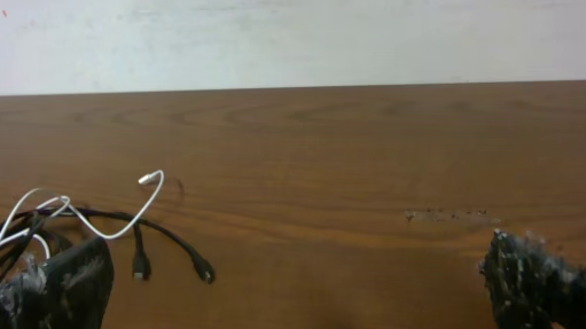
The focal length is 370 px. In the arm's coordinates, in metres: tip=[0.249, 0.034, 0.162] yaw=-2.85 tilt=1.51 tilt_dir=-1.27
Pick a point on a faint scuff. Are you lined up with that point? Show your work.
Faint scuff: at (445, 213)
Going straight down, the gripper lands: below the image
Gap right in the image ≈ 0.117 m
Gap up in the image ≈ 0.202 m
Image right, in the arm's axes = (cos(yaw), sin(yaw)) = (cos(-2.85), sin(-2.85)) = (-0.958, -0.287)
Image up, in the arm's axes = (-sin(yaw), cos(yaw)) = (0.287, -0.958)
Move = gap right × image right + gap up × image up = 0.117 × (-0.958, -0.287) + 0.202 × (0.287, -0.958) = (-0.054, -0.227) m
New position = tip + move = (0.249, 0.034) + (-0.054, -0.227) = (0.195, -0.193) m
Length of the move = √((-0.054)² + (-0.227)²) = 0.233 m
Lined up (within 0.02 m)? 0.233 ≥ 0.02, so no
